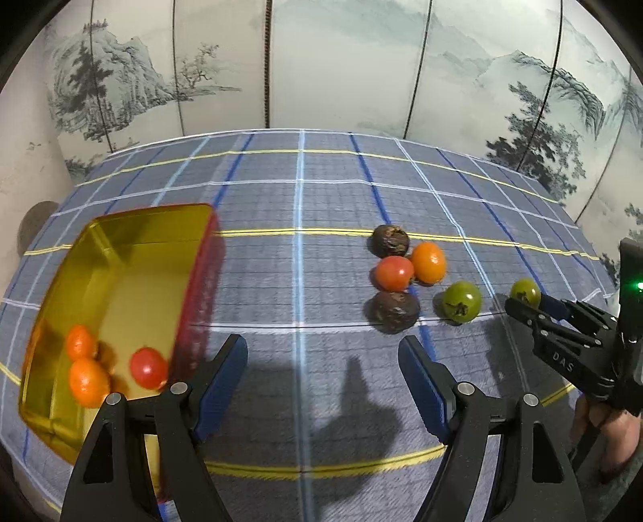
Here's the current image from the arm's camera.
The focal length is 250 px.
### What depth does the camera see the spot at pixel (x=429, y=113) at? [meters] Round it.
0.68m.

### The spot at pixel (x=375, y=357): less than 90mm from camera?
No.

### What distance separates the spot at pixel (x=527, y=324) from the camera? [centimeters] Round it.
16cm.

